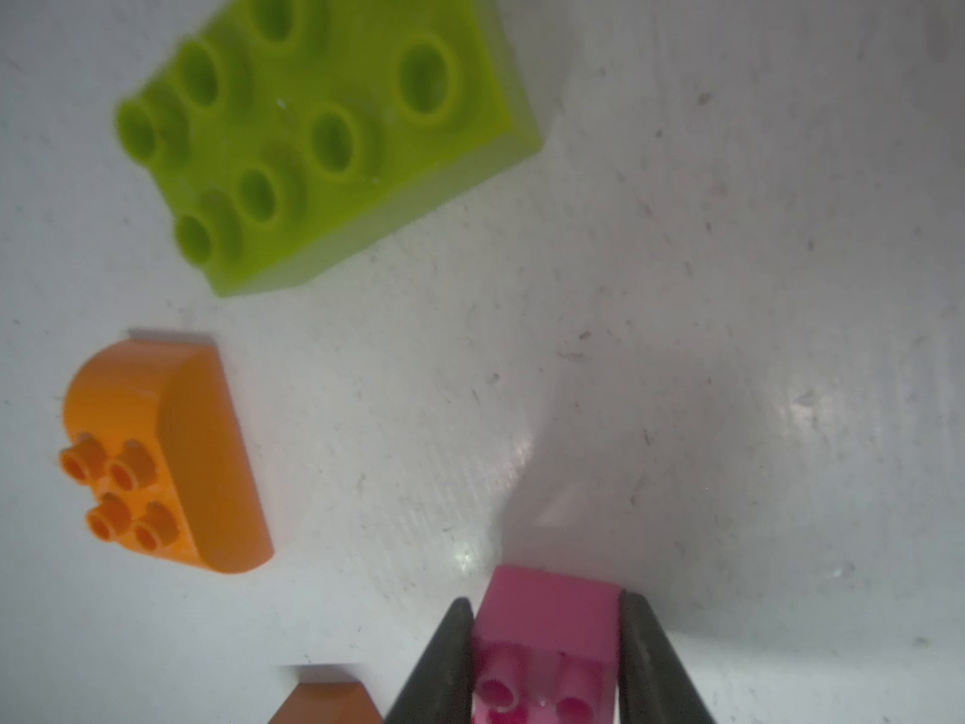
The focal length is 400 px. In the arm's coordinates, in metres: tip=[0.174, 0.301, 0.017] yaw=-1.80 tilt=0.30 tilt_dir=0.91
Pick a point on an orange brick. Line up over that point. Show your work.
Orange brick: at (167, 457)
Where the gripper would land: (542, 611)
Offset right in the picture ≈ -0.087 m
Offset up in the picture ≈ 0.031 m
Picture right, in the arm's axes = (cos(yaw), sin(yaw)) = (cos(-1.80), sin(-1.80)) = (-0.227, -0.974)
Picture up, in the arm's axes = (-sin(yaw), cos(yaw)) = (0.974, -0.227)
Move = offset right · picture right + offset up · picture up = -0.087 · (-0.227, -0.974) + 0.031 · (0.974, -0.227) = (0.050, 0.078) m
Goal = tip + move = (0.174, 0.301) + (0.050, 0.078) = (0.224, 0.379) m
Distance to move = √(0.050² + 0.078²) = 0.093 m
Already lined up (within 0.02 m)? 0.093 ≥ 0.02, so no
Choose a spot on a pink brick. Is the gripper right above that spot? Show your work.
Pink brick: at (543, 634)
Where the gripper would land: (542, 611)
Offset right in the picture ≈ 0.003 m
Offset up in the picture ≈ 0.009 m (measured in the arm's xy plane; from this camera angle, the point appears below the landing spot)
Picture right, in the arm's axes = (cos(yaw), sin(yaw)) = (cos(-1.80), sin(-1.80)) = (-0.227, -0.974)
Picture up, in the arm's axes = (-sin(yaw), cos(yaw)) = (0.974, -0.227)
Move = offset right · picture right + offset up · picture up = 0.003 · (-0.227, -0.974) + 0.009 · (0.974, -0.227) = (0.008, -0.005) m
Goal = tip + move = (0.174, 0.301) + (0.008, -0.005) = (0.182, 0.296) m
Distance to move = √(0.008² + (-0.005)²) = 0.009 m
Lined up (within 0.02 m)? 0.009 < 0.02, so yes
